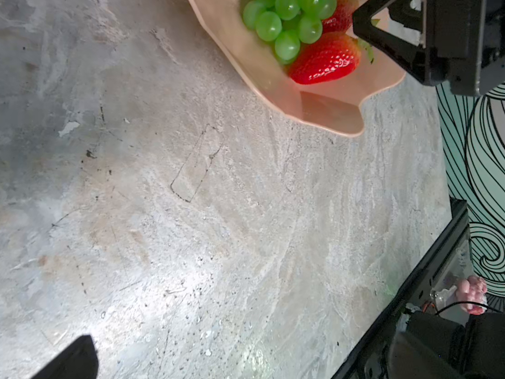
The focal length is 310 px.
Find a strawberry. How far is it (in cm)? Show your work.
Location: (329, 57)
Edge pixels: (318, 40), (339, 77)
Size in the image = sqrt((339 - 318)^2 + (77 - 40)^2) = 43 px
True size ≈ 3.0 cm
Depth = focal length * true size / size in the image = 310 * 3.0 / 43 = 21.6 cm
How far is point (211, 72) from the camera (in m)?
0.226
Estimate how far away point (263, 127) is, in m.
0.257
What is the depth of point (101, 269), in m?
0.178
